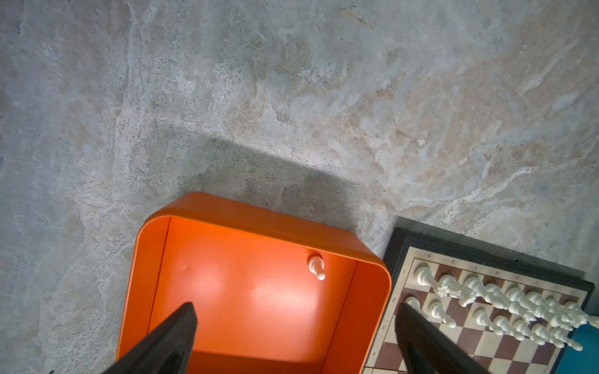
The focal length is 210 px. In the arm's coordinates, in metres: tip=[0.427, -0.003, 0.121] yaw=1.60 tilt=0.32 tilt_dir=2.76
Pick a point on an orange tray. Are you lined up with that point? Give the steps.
Orange tray: pixel (259, 217)
Going straight down, the gripper lands at: (277, 228)
Offset right in the picture ≈ -0.016 m
Offset up in the picture ≈ 0.019 m
Picture right, in the arm's axes = (cos(yaw), sin(yaw)) = (cos(1.60), sin(1.60)) = (-0.029, 1.000)
Picture up, in the arm's axes = (-sin(yaw), cos(yaw)) = (-1.000, -0.029)
Move = offset right × picture right + offset up × picture up = -0.016 × (-0.029, 1.000) + 0.019 × (-1.000, -0.029) = (-0.019, -0.017) m
New position = tip + move = (0.427, -0.003) + (-0.019, -0.017) = (0.408, -0.020) m
Distance to move = √((-0.019)² + (-0.017)²) = 0.025 m
Lined up (within 0.02 m)? 0.025 ≥ 0.02, so no
